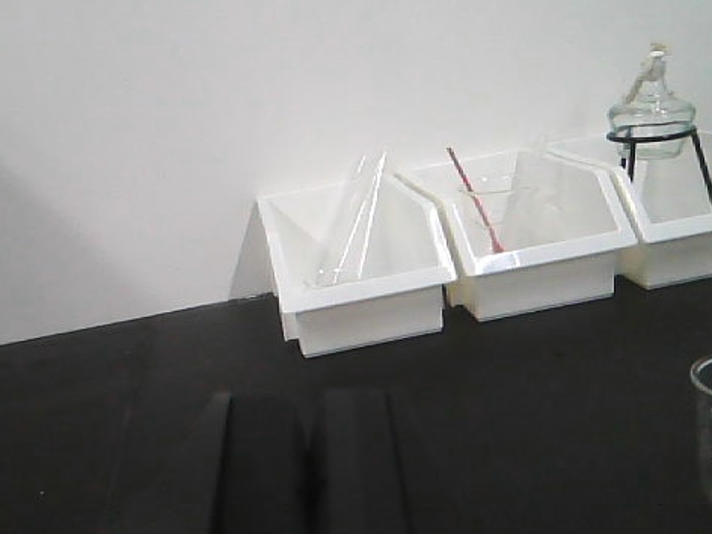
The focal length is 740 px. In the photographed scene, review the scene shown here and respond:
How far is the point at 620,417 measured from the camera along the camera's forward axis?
509 millimetres

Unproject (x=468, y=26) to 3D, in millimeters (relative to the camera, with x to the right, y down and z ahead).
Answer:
(123, -265, 830)

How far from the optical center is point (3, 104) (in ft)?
2.45

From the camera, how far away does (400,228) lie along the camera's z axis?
740 millimetres

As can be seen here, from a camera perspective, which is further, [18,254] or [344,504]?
[18,254]

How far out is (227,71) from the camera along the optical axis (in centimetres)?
78.5

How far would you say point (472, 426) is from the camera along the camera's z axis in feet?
1.71

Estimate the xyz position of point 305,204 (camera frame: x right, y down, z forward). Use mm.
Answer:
(-56, -70, 832)

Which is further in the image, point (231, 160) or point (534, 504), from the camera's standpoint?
point (231, 160)

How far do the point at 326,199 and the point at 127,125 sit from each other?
0.753 ft

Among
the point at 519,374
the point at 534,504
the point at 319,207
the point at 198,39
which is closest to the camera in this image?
the point at 534,504

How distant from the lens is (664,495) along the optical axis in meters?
0.43

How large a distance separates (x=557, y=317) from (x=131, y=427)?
1.226 feet

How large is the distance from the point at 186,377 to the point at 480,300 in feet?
0.89

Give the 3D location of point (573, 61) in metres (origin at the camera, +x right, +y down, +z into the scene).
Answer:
(0.248, -0.235, 0.872)

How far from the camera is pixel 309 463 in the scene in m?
0.10

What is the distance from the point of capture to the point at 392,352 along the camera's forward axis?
650 millimetres

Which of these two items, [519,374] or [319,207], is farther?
[319,207]

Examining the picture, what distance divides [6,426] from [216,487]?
60.6cm

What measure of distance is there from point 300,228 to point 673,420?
1.466ft

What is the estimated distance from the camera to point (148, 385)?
0.66 meters

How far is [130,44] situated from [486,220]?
0.41 meters

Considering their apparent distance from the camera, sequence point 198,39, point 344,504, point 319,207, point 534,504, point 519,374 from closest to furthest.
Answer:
1. point 344,504
2. point 534,504
3. point 519,374
4. point 198,39
5. point 319,207
